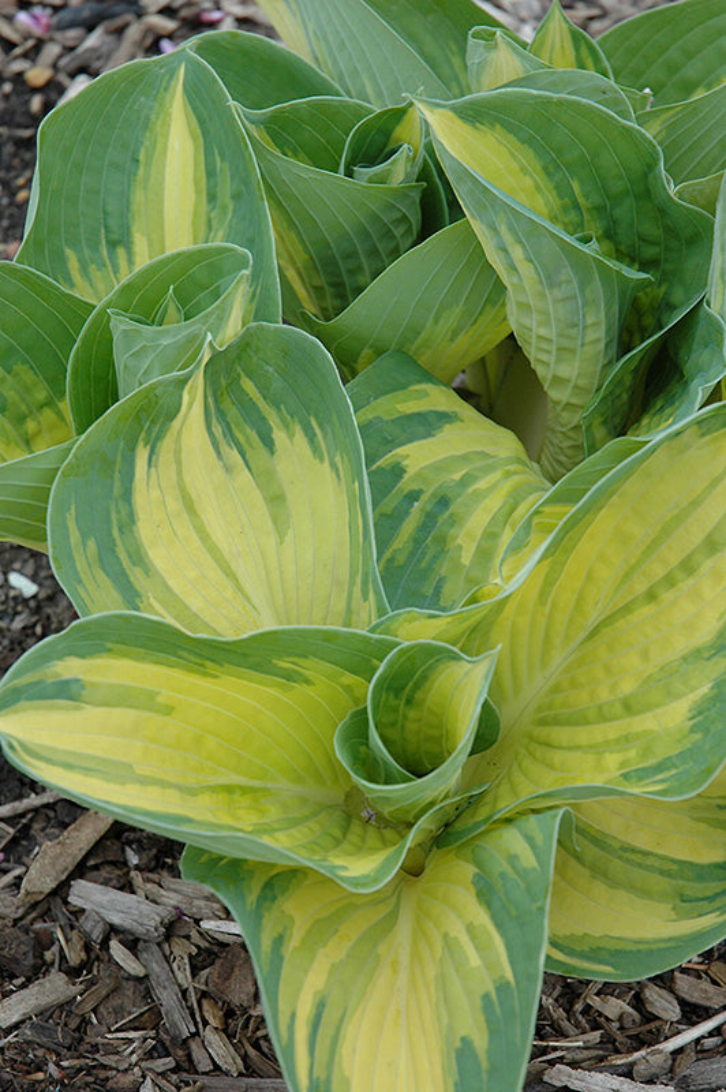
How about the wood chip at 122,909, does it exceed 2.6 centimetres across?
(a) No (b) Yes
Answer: a
